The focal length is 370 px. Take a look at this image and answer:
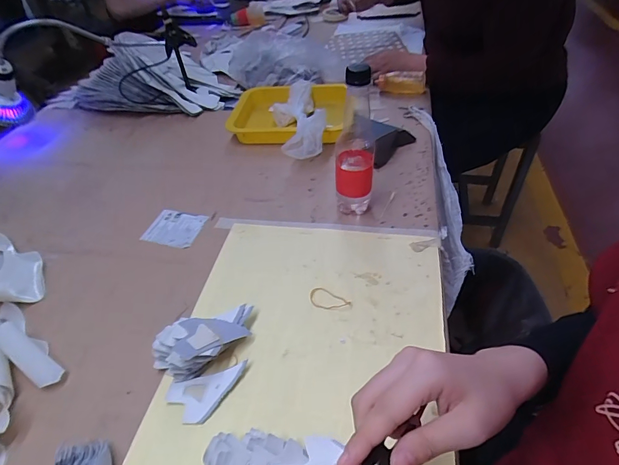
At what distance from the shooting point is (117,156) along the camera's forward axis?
73.5 cm

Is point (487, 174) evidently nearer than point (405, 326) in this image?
No

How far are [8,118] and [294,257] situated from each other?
644mm

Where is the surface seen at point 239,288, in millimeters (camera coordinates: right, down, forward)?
(-94, 75, 490)

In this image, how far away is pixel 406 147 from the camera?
694 millimetres

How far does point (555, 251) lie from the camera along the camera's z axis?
1.408 meters

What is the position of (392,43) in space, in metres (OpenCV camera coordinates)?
(0.268, -0.607, 1.185)

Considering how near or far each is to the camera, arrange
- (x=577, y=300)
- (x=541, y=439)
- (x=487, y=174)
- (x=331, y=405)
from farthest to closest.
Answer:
(x=487, y=174), (x=577, y=300), (x=331, y=405), (x=541, y=439)

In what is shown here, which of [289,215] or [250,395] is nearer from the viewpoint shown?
[250,395]

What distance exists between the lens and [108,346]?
453 mm

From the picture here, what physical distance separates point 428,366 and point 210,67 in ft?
3.480

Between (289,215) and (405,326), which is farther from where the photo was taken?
(289,215)

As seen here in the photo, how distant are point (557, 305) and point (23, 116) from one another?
1.622m

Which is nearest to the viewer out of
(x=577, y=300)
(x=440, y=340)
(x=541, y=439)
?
(x=541, y=439)

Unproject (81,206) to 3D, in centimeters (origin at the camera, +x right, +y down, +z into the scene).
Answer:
(-41.2, -4.6, 66.6)

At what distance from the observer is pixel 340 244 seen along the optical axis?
0.537 meters

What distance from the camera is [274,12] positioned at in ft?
4.894

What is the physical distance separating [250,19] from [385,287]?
1.316 meters

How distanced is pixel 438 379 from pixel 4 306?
21.61 inches

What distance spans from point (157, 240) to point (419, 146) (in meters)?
0.493

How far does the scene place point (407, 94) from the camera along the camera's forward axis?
3.014 feet

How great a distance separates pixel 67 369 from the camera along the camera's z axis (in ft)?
1.406

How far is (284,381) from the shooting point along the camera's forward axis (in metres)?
0.405
